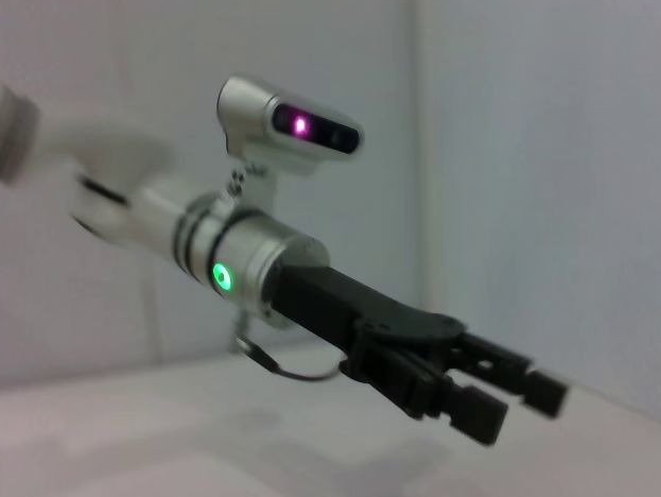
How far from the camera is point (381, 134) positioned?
0.933 m

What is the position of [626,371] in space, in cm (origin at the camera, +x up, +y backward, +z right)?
(-14.6, -76.5, 35.1)

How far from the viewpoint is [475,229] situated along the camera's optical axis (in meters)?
0.926

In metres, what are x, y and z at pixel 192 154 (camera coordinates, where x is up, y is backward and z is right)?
(0.117, -0.803, -0.171)

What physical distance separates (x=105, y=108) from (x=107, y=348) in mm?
291

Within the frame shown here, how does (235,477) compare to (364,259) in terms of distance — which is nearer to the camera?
(235,477)

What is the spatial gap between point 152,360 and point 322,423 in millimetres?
256

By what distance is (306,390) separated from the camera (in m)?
0.796

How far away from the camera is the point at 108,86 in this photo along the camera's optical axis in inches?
29.63

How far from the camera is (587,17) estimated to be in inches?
28.74

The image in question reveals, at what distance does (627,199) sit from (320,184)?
387mm

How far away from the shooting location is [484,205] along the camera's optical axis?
2.960ft

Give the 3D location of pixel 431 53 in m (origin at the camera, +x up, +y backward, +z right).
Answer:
(0.282, -0.935, 0.146)

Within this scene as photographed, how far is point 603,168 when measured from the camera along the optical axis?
74.2 centimetres

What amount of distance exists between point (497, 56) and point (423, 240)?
296mm

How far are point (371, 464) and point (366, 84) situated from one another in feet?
1.719

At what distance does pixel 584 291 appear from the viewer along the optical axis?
78.7 cm

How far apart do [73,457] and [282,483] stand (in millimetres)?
215

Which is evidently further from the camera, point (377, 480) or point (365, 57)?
point (365, 57)

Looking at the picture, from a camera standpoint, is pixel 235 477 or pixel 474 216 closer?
pixel 235 477

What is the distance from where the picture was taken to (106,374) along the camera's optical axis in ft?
2.678
